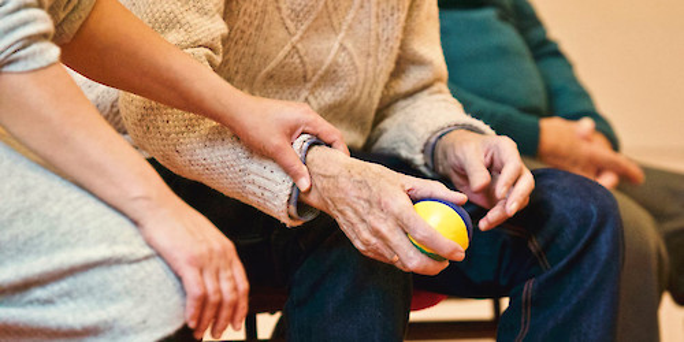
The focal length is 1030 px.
From the camera's viewpoint, the closer of pixel <136, 197> and pixel <545, 234> is pixel <136, 197>.
The depth at the yellow and blue ball at pixel <445, 223> is 35.9 inches.
The depth of pixel <51, 218> is 30.7 inches.
The picture puts pixel <435, 70> at a depth of 47.1 inches.
